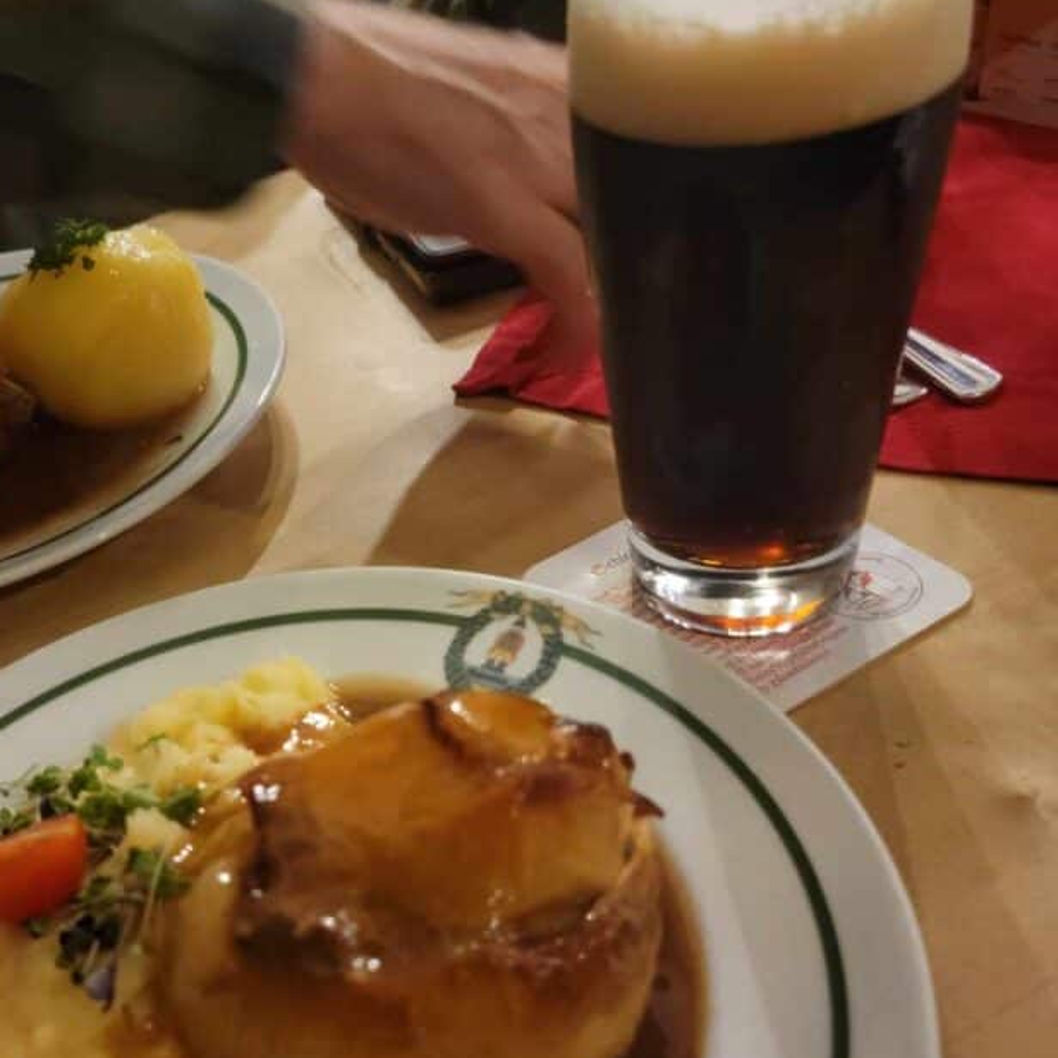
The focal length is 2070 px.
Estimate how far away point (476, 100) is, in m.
0.654
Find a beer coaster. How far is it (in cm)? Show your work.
Location: (811, 648)
Endpoints: (526, 574), (955, 612)
Size in the image = √((955 - 526)² + (612 - 574)²) = 431 px
Physical size ≈ 11.5 cm
Depth = focal length × physical size / size in the image = 2070 × 11.5 / 431 = 55.2 cm
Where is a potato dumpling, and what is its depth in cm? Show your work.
Location: (109, 330)
Endpoints: (6, 359), (205, 301)
Size in the image = √((205 - 6)² + (359 - 301)²) = 207 px
Physical size ≈ 6.8 cm
Depth = focal length × physical size / size in the image = 2070 × 6.8 / 207 = 68.0 cm
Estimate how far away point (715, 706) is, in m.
0.498
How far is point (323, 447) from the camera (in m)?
0.675
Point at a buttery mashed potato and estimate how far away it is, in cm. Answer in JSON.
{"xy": [43, 1055], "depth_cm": 45.1}
